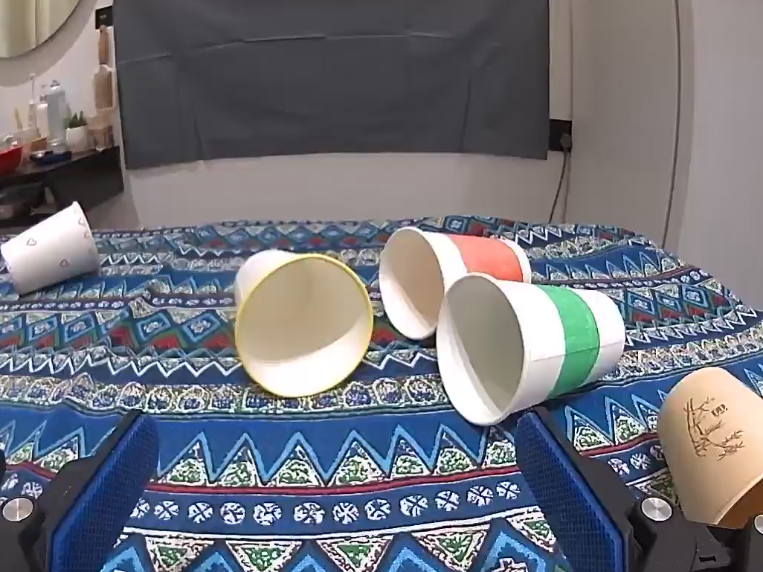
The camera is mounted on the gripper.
If the robot picked up the white cup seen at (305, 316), it would carry it to the white fridge seen at (694, 81) by moving it to the right in the frame.
toward the white cup, the camera-relative depth direction for the white fridge seen at (694, 81): closer
Vertical direction of the white cup from the white fridge seen at (694, 81) in the frame: down
